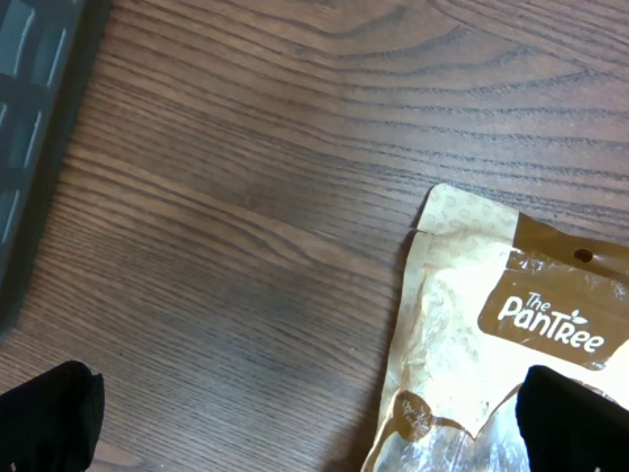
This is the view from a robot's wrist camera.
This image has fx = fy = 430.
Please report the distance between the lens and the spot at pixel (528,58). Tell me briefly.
8.4 inches or so.

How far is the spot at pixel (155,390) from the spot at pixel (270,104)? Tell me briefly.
About 7.0 inches apart.

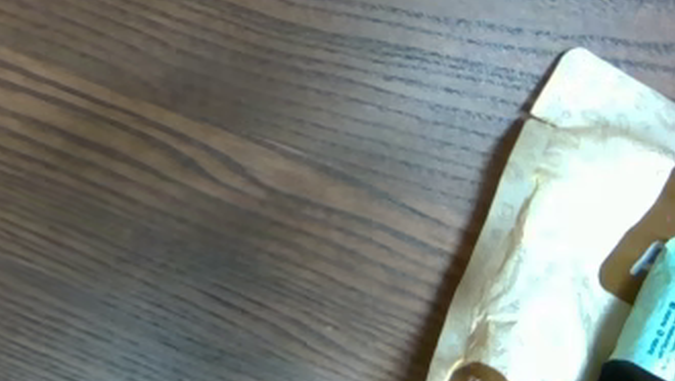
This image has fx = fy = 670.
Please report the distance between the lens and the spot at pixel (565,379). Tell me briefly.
8.2 inches or so.

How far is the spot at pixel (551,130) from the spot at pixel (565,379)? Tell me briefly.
About 2.9 inches apart.

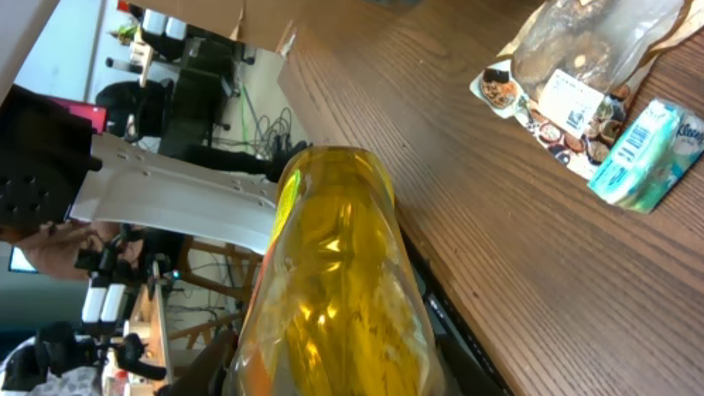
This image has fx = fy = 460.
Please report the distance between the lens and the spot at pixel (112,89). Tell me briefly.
172.6 inches or so.

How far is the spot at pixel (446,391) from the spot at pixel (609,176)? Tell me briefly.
About 11.6 inches apart.

